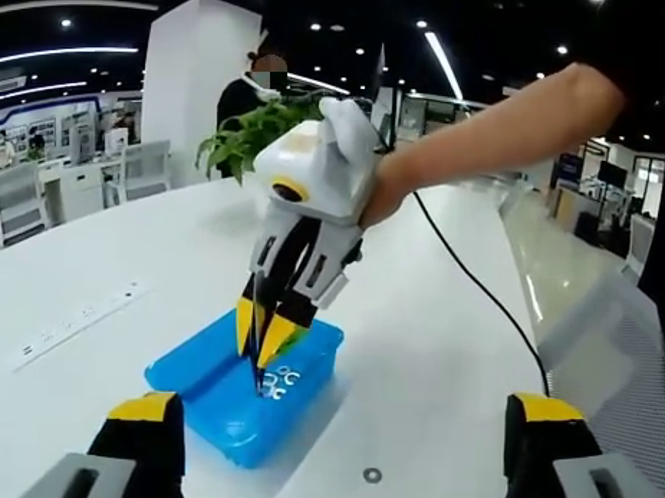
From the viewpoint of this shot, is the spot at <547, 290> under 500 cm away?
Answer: yes
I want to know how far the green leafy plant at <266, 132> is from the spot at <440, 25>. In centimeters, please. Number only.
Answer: 390.4
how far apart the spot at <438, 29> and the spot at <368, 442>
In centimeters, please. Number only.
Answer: 452.0
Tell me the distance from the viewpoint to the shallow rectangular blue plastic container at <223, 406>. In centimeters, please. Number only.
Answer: 25.0
